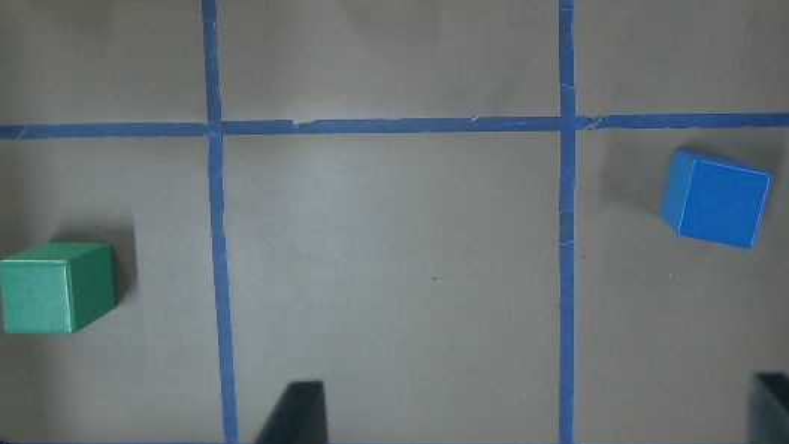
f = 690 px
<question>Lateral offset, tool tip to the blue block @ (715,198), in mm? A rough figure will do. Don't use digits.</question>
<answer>Right by one hundred thirty-one millimetres.</answer>
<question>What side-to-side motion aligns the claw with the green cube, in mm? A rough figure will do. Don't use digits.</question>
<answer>Left by two hundred eighty-eight millimetres.</answer>
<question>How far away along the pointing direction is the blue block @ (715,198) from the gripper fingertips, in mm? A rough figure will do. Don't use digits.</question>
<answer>Two hundred sixty-eight millimetres.</answer>
